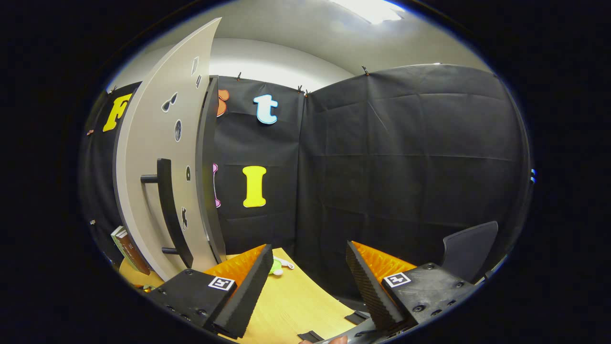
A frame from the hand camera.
I'd like the distance from the camera to the spot at (245, 222). Measure in inches.
36.2 inches.

From where this photo was taken, how far away is the spot at (300, 120)? Measure in inches.
45.8 inches.

At what distance from the camera does the spot at (313, 213) appear? Measure in inches.
41.5 inches.

Give me the depth of the spot at (352, 223). Measure in inches.
32.0 inches.

At what distance from the camera does the spot at (264, 108) appear? Measure in inches.
37.8 inches.

Looking at this photo, what's the depth of the spot at (268, 174)? Measure in inches.
40.3 inches.

